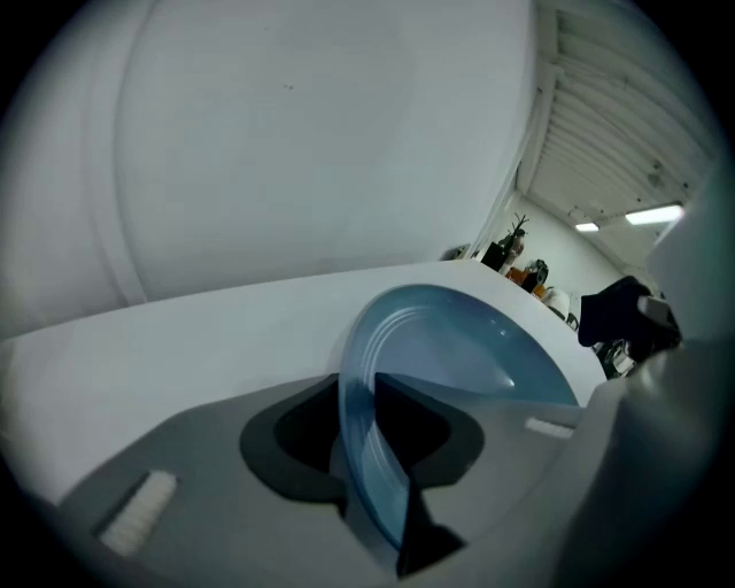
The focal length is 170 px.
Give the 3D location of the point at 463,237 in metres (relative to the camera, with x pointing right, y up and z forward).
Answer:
(0.658, 0.348, 1.012)

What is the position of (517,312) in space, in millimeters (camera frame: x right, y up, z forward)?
(376, -55, 337)

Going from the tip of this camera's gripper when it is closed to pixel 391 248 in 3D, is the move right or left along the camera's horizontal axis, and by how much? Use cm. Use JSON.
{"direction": "right", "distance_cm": 7.0}

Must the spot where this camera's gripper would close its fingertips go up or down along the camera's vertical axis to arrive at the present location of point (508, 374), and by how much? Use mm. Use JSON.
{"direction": "down", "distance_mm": 46}

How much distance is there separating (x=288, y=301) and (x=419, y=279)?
0.745 ft

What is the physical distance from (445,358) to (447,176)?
1.724ft

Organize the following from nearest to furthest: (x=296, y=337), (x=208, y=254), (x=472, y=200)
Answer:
(x=296, y=337) → (x=208, y=254) → (x=472, y=200)

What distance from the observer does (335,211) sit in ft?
0.891

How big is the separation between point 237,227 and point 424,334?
0.814ft

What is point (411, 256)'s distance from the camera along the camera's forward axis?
59.2 cm

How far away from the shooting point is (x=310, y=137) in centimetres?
16.9

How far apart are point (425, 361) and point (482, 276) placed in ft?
1.488

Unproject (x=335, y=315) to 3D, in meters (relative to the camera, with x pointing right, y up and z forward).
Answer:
(-0.028, -0.026, 0.180)

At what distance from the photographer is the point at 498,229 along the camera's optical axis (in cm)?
311.5

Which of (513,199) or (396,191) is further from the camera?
(513,199)

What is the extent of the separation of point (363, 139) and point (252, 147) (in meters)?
0.163

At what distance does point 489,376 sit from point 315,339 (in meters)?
0.189

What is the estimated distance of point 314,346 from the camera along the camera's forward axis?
0.144 m

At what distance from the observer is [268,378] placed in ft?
0.358

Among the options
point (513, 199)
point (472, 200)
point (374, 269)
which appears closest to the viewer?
point (374, 269)

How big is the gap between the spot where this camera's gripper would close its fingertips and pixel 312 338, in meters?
0.067

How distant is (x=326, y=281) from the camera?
0.219 metres

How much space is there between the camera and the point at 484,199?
89.3 cm

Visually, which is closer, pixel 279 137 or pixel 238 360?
pixel 238 360

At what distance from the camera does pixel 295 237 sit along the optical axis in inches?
9.86

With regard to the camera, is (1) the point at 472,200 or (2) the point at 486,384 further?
(1) the point at 472,200

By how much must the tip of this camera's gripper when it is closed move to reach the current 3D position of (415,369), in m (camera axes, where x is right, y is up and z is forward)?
(0.040, -0.018, 0.035)
